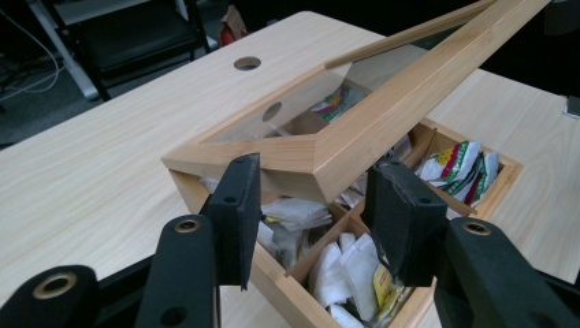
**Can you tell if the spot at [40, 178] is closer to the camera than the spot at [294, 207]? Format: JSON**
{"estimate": false}

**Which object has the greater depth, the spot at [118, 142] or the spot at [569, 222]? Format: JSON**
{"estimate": "spot at [118, 142]"}

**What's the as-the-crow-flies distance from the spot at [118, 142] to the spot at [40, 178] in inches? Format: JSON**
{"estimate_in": 3.9}

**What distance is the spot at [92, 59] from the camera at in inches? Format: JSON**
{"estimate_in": 39.8}

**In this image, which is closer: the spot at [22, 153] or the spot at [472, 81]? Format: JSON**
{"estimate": "spot at [22, 153]"}

